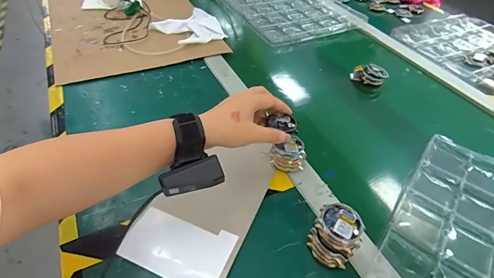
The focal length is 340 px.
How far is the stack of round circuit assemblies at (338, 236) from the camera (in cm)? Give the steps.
Edges: (350, 206), (321, 264)
Real span ≈ 7.3 cm
Span in the image = √((350 − 321)² + (264 − 206)²) = 65 px
Depth = focal length × real span / span in the image = 340 × 7.3 / 65 = 38.2 cm
